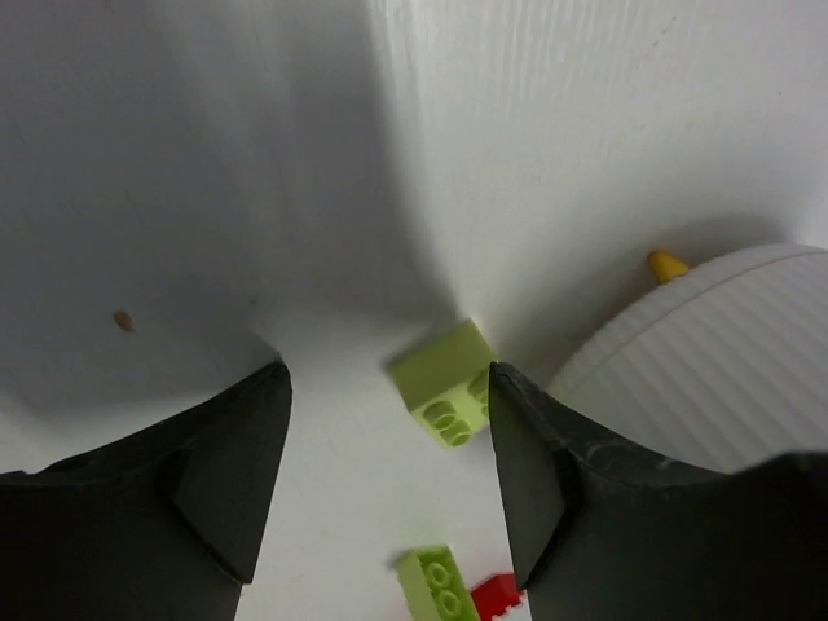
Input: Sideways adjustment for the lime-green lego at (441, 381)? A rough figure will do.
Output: 17 millimeters to the right
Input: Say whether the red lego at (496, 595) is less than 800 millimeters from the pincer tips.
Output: Yes
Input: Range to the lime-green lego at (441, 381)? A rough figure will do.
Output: 155 millimeters
